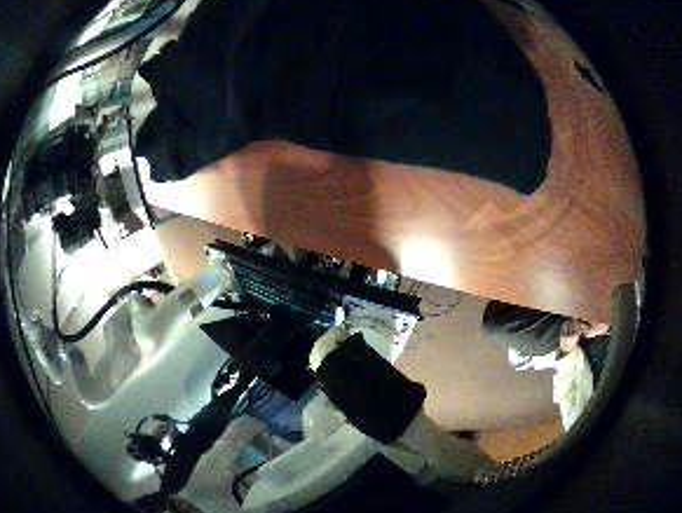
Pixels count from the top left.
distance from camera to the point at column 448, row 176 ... 11.9cm
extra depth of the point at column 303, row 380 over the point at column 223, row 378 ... 8.1cm
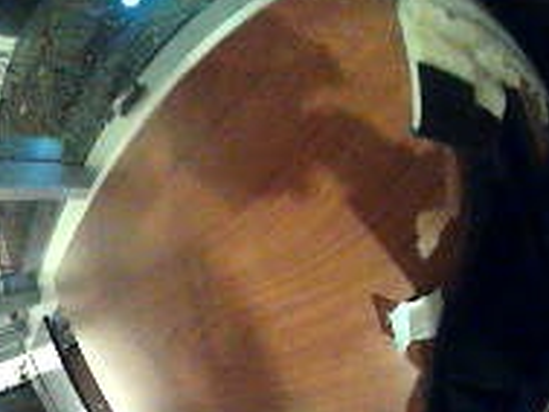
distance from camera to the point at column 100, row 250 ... 24.8cm
